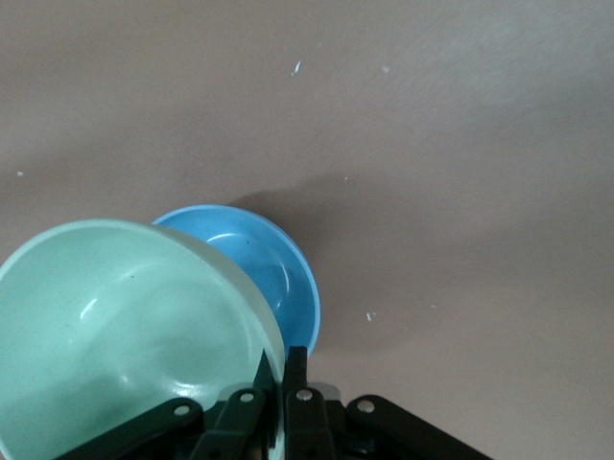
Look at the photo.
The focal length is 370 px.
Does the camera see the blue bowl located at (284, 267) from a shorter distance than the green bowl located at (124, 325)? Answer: No.
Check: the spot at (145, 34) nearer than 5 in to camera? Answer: No.
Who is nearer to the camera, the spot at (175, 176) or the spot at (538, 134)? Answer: The spot at (538, 134).
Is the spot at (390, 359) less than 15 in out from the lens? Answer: Yes.
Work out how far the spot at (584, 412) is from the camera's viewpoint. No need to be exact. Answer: 10 in.
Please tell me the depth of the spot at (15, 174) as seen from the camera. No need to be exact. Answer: 11 in.
